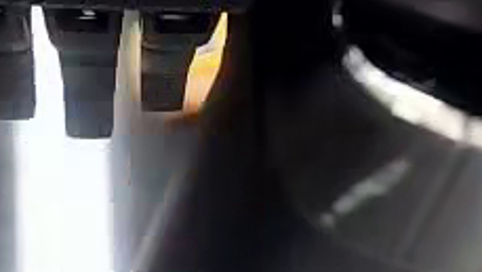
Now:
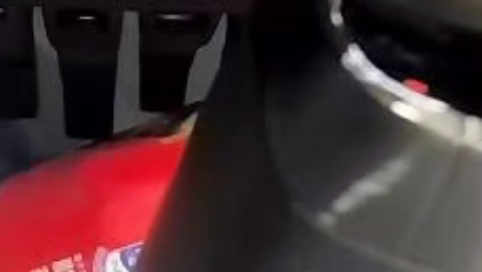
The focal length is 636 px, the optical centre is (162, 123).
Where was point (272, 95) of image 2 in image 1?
on the gripper
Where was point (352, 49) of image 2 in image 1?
on the gripper
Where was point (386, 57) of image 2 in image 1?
on the gripper
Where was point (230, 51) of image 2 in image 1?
on the gripper
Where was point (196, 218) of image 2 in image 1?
on the gripper
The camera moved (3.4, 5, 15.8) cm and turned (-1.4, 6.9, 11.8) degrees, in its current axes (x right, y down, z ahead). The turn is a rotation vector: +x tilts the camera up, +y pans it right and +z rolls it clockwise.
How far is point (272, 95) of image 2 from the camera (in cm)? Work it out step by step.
Match in image 1: it moves with the camera, so can't triangulate
Depth by eye: about 6.9 cm
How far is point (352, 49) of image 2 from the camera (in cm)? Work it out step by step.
Match in image 1: it moves with the camera, so can't triangulate
Depth by eye: about 6.3 cm
